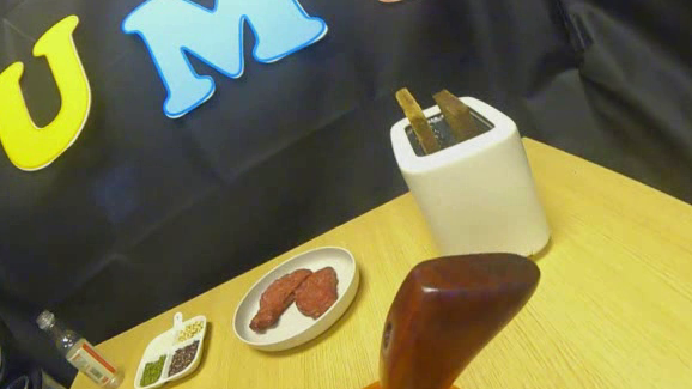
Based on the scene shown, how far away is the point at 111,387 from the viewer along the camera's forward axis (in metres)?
0.534

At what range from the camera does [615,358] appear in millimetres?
219

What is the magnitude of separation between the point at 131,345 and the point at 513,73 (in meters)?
1.086

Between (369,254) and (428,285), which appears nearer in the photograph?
(428,285)

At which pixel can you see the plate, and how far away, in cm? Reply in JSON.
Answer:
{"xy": [296, 297], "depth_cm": 50.9}

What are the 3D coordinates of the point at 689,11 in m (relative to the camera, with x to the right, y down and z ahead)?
(0.599, -0.414, 0.413)

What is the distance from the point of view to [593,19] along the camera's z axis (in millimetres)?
636

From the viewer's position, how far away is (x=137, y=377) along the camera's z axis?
519 millimetres

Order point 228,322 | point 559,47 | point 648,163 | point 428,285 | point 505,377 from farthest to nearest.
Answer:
1. point 559,47
2. point 648,163
3. point 228,322
4. point 505,377
5. point 428,285

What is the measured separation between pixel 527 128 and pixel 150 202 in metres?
0.868

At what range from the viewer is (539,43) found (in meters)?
0.741

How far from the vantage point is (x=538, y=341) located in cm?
28.2

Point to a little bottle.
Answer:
(82, 357)

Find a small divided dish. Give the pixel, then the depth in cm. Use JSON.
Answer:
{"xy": [170, 356], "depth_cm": 54.0}

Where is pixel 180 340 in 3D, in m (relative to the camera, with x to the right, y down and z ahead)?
(-0.292, 0.268, 0.568)

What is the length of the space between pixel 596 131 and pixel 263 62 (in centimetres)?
74.6

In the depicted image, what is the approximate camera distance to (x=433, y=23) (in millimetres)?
765

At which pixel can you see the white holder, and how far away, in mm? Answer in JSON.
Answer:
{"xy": [474, 180], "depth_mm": 338}

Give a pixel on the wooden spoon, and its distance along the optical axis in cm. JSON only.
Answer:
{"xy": [442, 341], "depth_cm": 8.1}

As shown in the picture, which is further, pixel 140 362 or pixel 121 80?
pixel 121 80

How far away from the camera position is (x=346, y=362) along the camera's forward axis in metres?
0.380

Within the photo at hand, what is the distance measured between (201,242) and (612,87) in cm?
96.4
